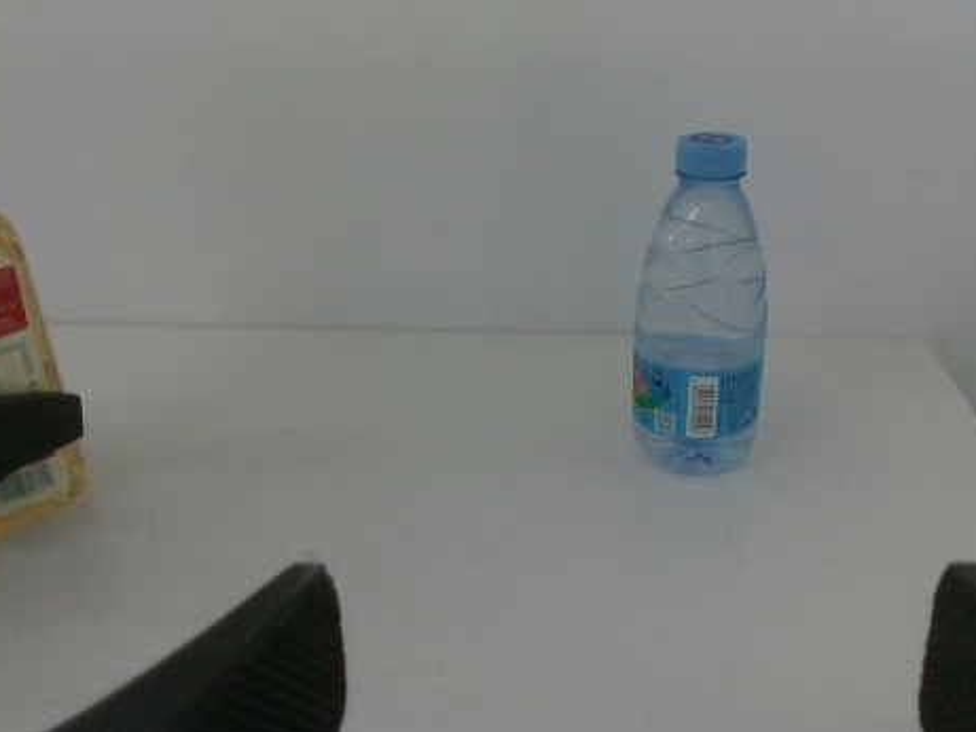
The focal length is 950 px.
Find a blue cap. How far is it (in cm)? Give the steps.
Position in the image: (714, 151)
Edge pixels: (678, 155), (746, 155)
Size in pixels = 746 - 678 = 68 px
Actual size ≈ 3.0 cm
Depth = focal length × actual size / size in pixels = 950 × 3.0 / 68 = 41.9 cm
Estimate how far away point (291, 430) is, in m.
0.522
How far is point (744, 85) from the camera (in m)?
0.566
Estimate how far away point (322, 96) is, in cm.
57.4
